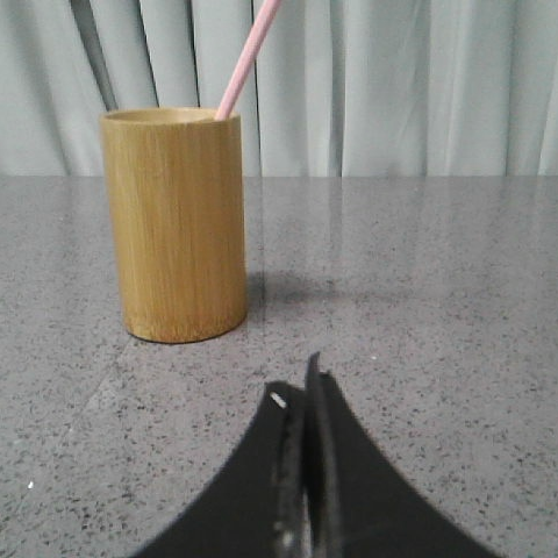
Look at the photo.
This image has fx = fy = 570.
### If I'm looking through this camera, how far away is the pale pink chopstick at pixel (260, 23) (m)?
Approximately 0.300 meters.

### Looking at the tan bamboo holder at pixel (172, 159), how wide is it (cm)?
Approximately 7.6 centimeters.

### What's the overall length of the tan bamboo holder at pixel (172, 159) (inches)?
Approximately 5.9 inches.

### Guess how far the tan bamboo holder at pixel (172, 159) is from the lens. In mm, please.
Approximately 308 millimeters.

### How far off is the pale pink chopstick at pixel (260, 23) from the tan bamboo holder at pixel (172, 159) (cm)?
Approximately 8.5 centimeters.

